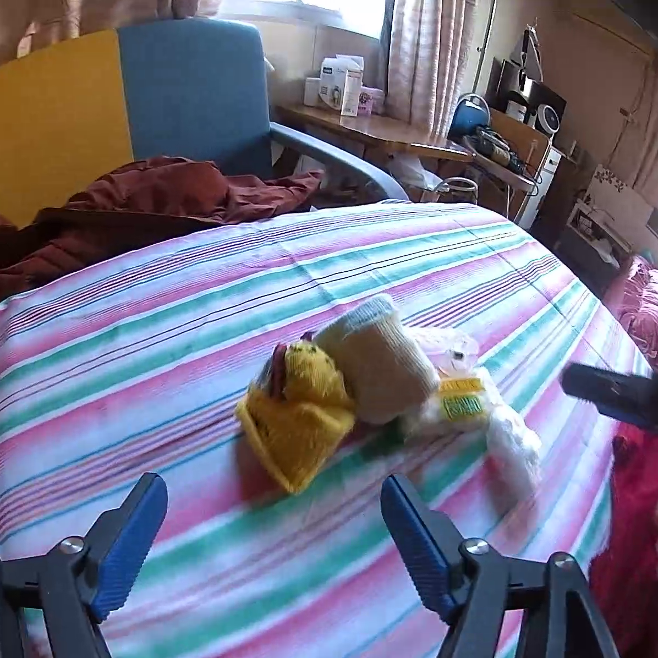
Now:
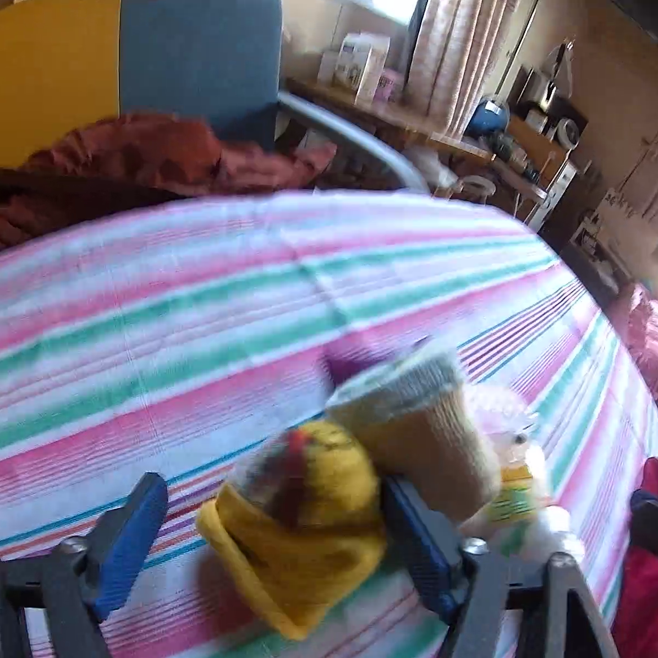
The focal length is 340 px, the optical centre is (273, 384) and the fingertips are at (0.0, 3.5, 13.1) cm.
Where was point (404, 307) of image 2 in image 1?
[379, 287]
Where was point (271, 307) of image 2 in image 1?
[279, 293]
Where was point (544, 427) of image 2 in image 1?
[504, 365]
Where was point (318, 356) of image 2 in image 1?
[313, 321]
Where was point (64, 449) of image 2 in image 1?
[143, 388]
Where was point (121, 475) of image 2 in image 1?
[184, 399]
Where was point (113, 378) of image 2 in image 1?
[175, 344]
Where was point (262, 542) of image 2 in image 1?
[265, 413]
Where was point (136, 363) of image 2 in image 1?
[189, 334]
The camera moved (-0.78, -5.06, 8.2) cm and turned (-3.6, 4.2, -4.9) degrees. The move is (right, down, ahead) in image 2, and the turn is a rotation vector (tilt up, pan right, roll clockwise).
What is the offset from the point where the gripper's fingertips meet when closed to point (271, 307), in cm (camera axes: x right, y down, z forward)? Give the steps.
Match in image 1: (279, 293)
Lens distortion: small
Corrected for the turn = (279, 293) rotated by (3.6, -4.2, 4.9) degrees = (263, 269)
Shift in y = 269 - 307 = -38 px
Pixels from centre = 269 - 384 = -115 px
Depth = (focal length × move down - pixels from centre × move ahead) / shift = (340 × (-5.06) - (-115) × 8.2) / (-38) = (-1720.4 - (-943)) / (-38) = -777.4 / (-38) = 20.5 cm
Right of the camera = (x - centre x) × depth / focal length = (271 - 273) × 20.5 / 340 = -0.1 cm
Down from the camera = (y - centre y) × depth / focal length = (307 - 384) × 20.5 / 340 = -4.6 cm
From the fingertips = (right, down, depth) - fingertips = (-0.1, -4.6, 20.5) - (0.0, 3.5, 13.1) = (-0.1, -8.1, 7.4) cm
Is that point where the fingertips would close? no
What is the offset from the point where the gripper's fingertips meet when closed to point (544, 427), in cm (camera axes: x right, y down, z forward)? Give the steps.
Match in image 1: (504, 365)
Lens distortion: too large to triangulate
Depth by eye ≈ 20.2 cm
Right of the camera ≈ 21.3 cm
Down from the camera ≈ 3.3 cm
From the fingertips = (right, down, depth) - fingertips = (21.3, 3.3, 20.2) - (0.0, 3.5, 13.1) = (21.3, -0.2, 7.1) cm
Is that point where the fingertips would close? no
